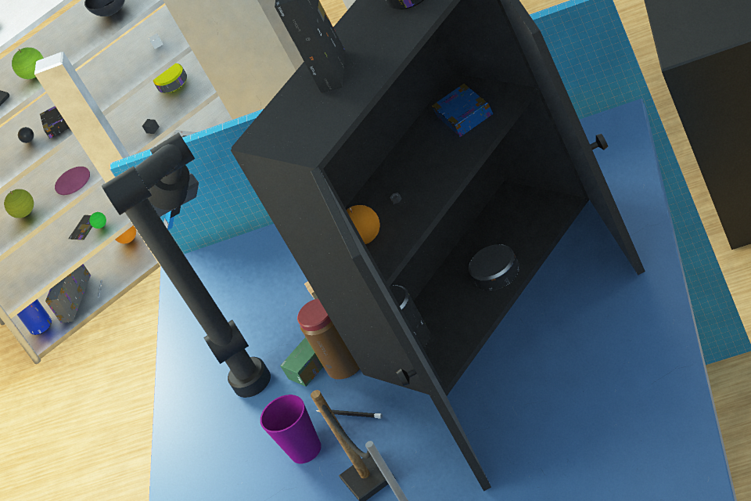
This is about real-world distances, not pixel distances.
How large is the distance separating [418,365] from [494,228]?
2.171 feet

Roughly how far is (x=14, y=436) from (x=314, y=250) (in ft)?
6.56

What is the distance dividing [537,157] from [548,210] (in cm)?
9.9

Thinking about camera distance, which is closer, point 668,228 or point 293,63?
point 668,228

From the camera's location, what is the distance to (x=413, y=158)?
347.4 centimetres

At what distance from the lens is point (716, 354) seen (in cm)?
434.9

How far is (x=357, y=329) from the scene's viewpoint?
3.45 metres

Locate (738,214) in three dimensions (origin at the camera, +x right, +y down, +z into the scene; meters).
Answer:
(0.796, -0.078, 4.505)

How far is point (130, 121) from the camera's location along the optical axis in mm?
5267

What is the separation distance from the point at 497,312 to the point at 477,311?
39 mm

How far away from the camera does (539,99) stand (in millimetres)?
3501

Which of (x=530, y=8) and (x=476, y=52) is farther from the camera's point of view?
(x=530, y=8)

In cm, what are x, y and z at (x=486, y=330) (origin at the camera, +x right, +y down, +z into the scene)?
(19.1, 13.7, 350.9)

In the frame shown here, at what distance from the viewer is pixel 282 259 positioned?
3.88 meters

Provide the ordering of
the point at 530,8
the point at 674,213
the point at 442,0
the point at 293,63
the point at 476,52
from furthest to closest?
the point at 530,8 > the point at 293,63 > the point at 674,213 > the point at 476,52 > the point at 442,0

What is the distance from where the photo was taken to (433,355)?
351.8 cm

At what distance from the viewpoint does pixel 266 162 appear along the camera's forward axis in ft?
10.44
